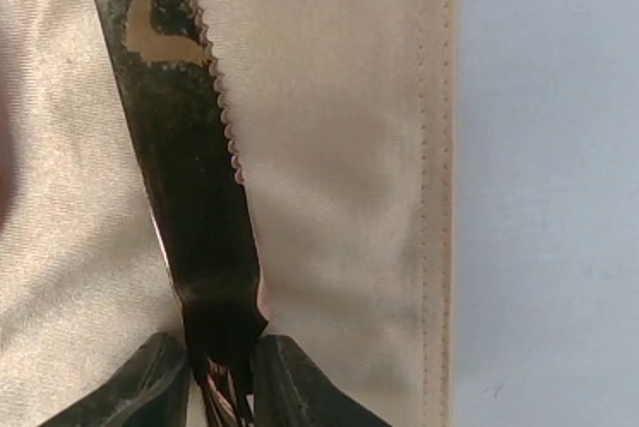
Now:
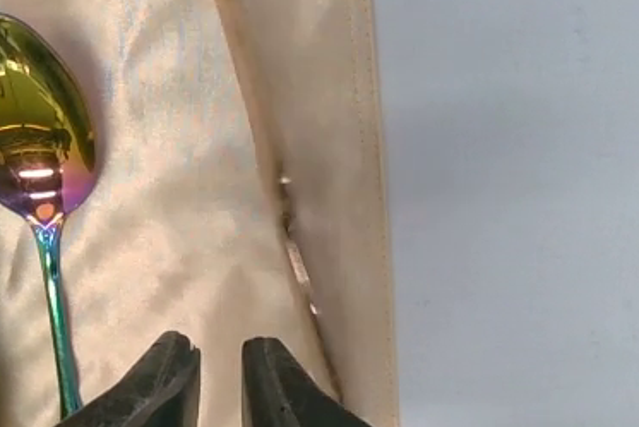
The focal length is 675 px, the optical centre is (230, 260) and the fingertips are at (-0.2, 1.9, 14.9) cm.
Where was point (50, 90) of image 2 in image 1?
out of view
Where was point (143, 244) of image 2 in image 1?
[79, 308]
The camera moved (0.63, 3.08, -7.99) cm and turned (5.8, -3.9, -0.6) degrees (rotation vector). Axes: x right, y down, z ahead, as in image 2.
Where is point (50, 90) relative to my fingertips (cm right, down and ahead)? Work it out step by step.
Match in image 1: out of view, so can't triangulate
Estimated depth ~ 18.9 cm
Right of the camera = (x - centre x) * depth / focal length = (50 - 230) * 18.9 / 675 = -5.0 cm
Down from the camera = (y - centre y) * depth / focal length = (90 - 260) * 18.9 / 675 = -4.8 cm
Offset = (right, down, depth) - fingertips = (-5.0, -4.8, 18.9) - (-0.2, 1.9, 14.9) = (-4.8, -6.7, 4.0) cm
If I closed now, would that point be between the fingertips? no
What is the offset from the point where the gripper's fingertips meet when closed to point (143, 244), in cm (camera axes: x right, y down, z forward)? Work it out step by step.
Match in image 1: (79, 308)
Lens distortion: small
Without the rotation = (79, 308) rotated by (-5.8, 3.9, 0.6) degrees = (124, 375)
Parallax in y = 375 - 244 = 131 px
Pixels from centre = 375 - 260 = 115 px
Depth = (focal length * move down - pixels from centre * move ahead) / parallax = (675 * 3.08 - 115 * (-7.99)) / 131 = (2079 - (-918.85)) / 131 = 2997.85 / 131 = 22.9 cm
Right of the camera = (x - centre x) * depth / focal length = (143 - 230) * 22.9 / 675 = -3.0 cm
Down from the camera = (y - centre y) * depth / focal length = (244 - 260) * 22.9 / 675 = -0.5 cm
Offset = (right, down, depth) - fingertips = (-3.0, -0.5, 22.9) - (-0.2, 1.9, 14.9) = (-2.8, -2.4, 8.0) cm
If I closed now, would that point be between the fingertips? no
